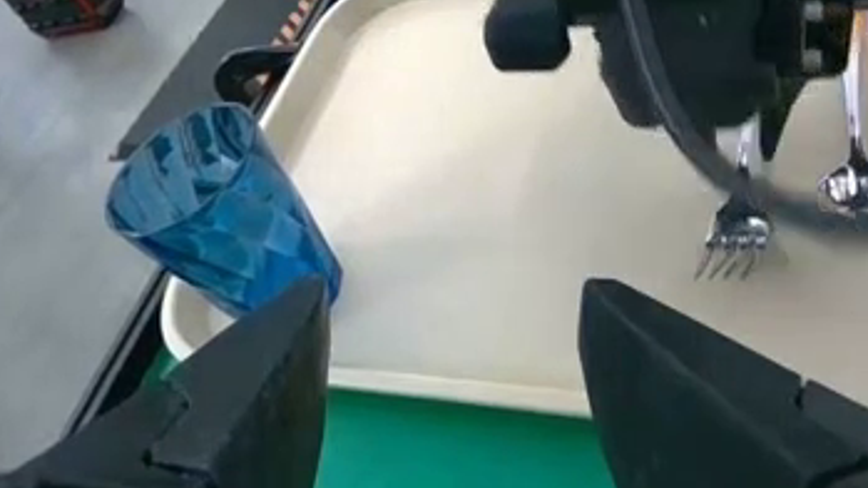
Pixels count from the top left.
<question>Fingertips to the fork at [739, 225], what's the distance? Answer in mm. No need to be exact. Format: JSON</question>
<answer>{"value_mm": 296}</answer>
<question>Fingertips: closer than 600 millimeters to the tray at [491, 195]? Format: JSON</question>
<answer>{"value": true}</answer>
